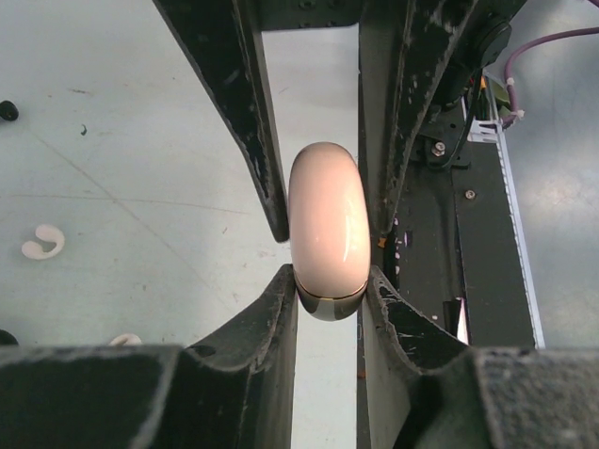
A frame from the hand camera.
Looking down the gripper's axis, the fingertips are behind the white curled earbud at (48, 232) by 4.2 inches.
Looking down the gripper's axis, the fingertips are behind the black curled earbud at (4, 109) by 8.4 inches.
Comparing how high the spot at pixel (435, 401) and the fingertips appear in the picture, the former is lower.
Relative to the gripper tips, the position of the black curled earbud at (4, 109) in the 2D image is higher.
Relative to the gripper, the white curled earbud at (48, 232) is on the left.
